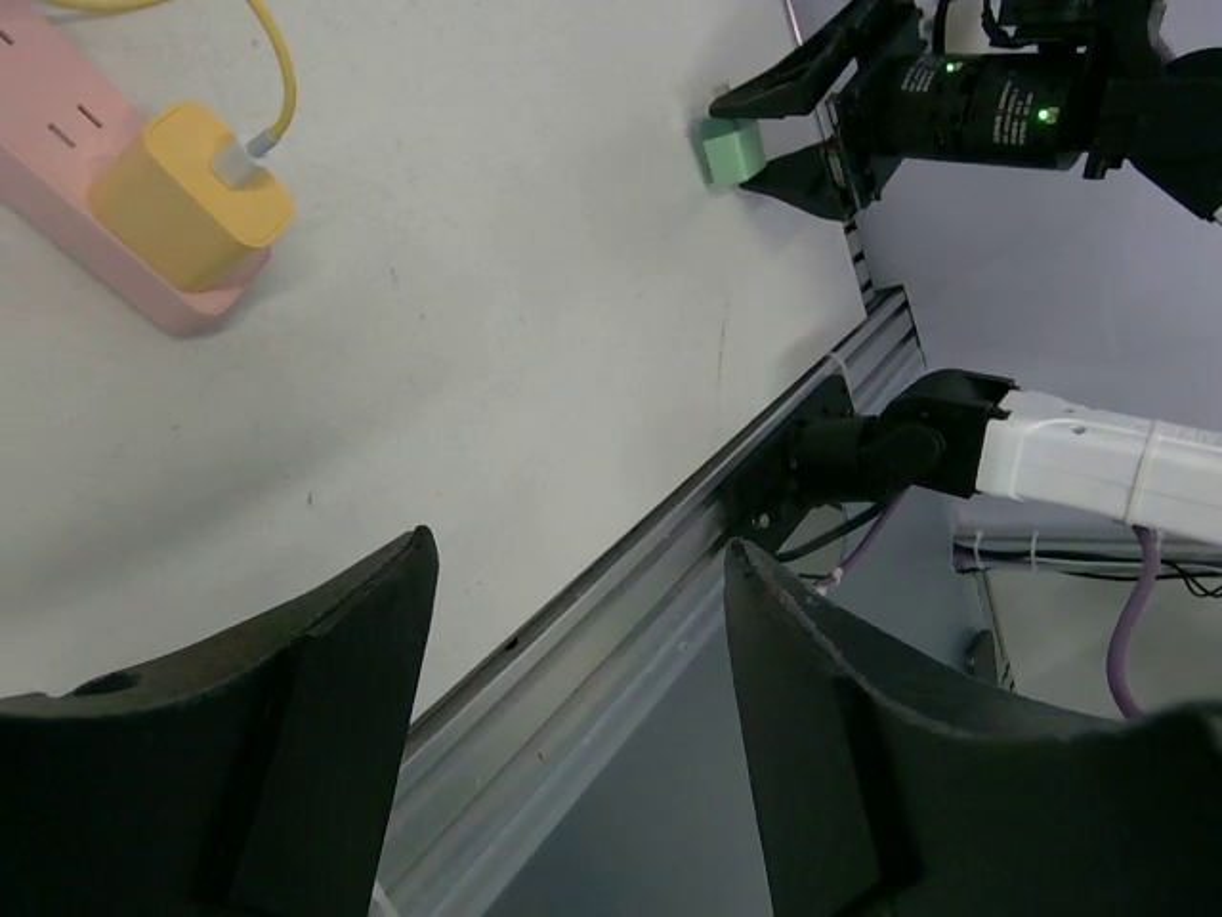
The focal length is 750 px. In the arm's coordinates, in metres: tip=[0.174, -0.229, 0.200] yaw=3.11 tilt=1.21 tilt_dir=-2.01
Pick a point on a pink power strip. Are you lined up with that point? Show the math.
Pink power strip: at (65, 123)
Where the gripper would land if lowered straight down: (225, 560)
Error right in the image ≈ -0.070 m
Error up in the image ≈ 0.129 m
Image right, in the arm's axes = (cos(yaw), sin(yaw)) = (cos(3.11), sin(3.11)) = (-1.000, 0.032)
Image up, in the arm's axes = (-sin(yaw), cos(yaw)) = (-0.032, -1.000)
Move = error right × image right + error up × image up = -0.070 × (-1.000, 0.032) + 0.129 × (-0.032, -1.000) = (0.066, -0.131) m
New position = tip + move = (0.174, -0.229) + (0.066, -0.131) = (0.240, -0.360) m
Distance to move = √(0.066² + (-0.131)²) = 0.147 m
Lined up (within 0.02 m)? 0.147 ≥ 0.02, so no
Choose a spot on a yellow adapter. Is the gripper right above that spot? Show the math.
Yellow adapter: at (188, 220)
Where the gripper would land if lowered straight down: (225, 560)
Error right in the image ≈ -0.043 m
Error up in the image ≈ 0.098 m
Image right, in the arm's axes = (cos(yaw), sin(yaw)) = (cos(3.11), sin(3.11)) = (-1.000, 0.032)
Image up, in the arm's axes = (-sin(yaw), cos(yaw)) = (-0.032, -1.000)
Move = error right × image right + error up × image up = -0.043 × (-1.000, 0.032) + 0.098 × (-0.032, -1.000) = (0.040, -0.099) m
New position = tip + move = (0.174, -0.229) + (0.040, -0.099) = (0.214, -0.328) m
Distance to move = √(0.040² + (-0.099)²) = 0.107 m
Lined up (within 0.02 m)? 0.107 ≥ 0.02, so no
